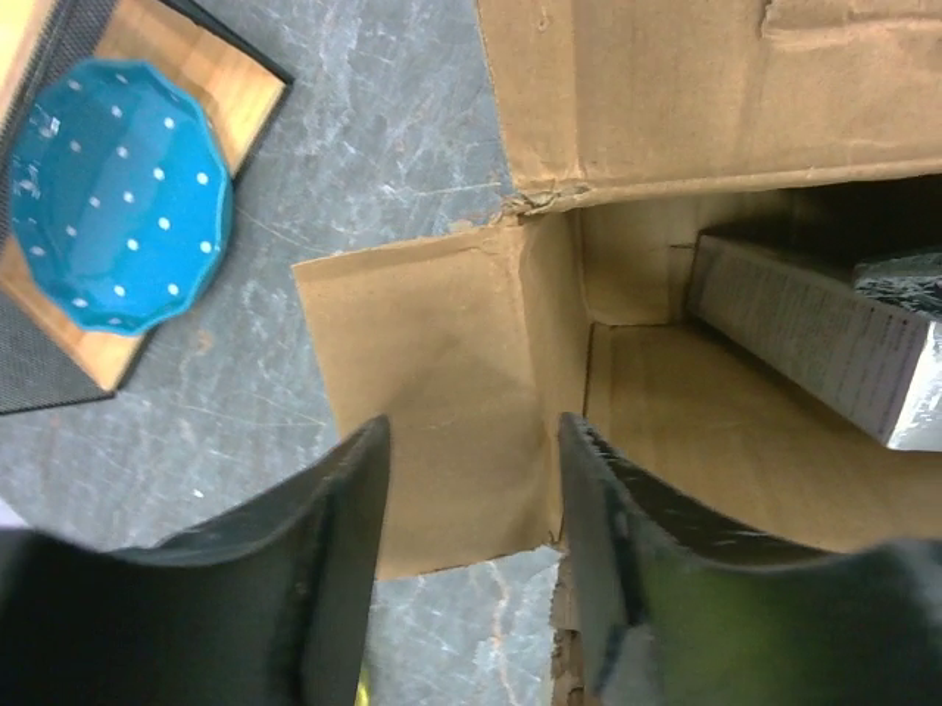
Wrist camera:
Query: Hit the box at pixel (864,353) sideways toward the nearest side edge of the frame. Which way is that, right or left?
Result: right
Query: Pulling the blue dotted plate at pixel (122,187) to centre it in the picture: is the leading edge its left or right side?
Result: right
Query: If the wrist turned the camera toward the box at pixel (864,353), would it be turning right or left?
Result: right
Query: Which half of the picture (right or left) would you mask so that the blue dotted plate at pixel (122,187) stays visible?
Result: right
